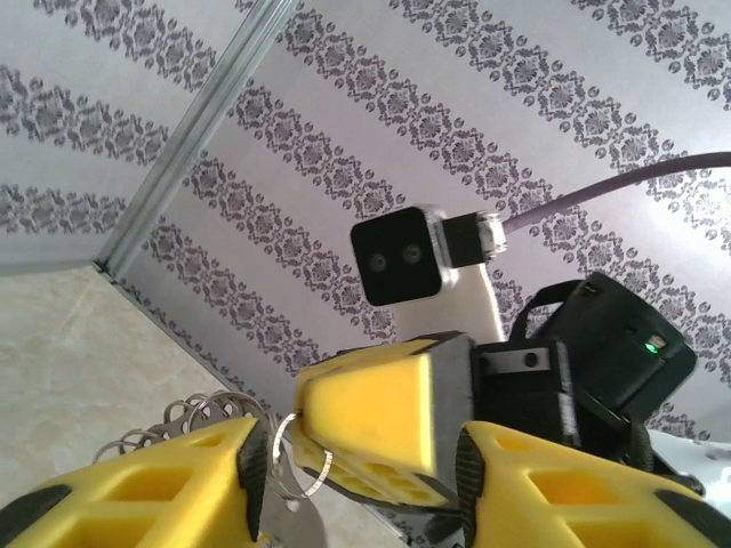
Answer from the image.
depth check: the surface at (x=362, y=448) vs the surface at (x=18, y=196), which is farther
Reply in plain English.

The surface at (x=18, y=196).

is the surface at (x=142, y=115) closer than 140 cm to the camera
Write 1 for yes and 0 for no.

1

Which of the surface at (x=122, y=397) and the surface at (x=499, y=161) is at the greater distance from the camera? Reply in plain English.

Farther: the surface at (x=499, y=161)

